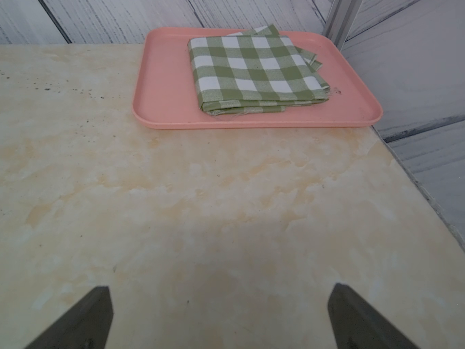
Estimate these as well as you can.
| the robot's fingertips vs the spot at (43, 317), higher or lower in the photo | higher |
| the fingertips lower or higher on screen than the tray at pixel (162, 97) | lower |
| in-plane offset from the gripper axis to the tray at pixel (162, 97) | 7.6cm to the left and 2.6cm up |
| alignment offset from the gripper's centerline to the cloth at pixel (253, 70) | 3.7cm to the right and 5.2cm up |
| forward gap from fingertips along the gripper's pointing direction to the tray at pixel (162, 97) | 21.8cm |
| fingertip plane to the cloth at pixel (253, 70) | 24.9cm |
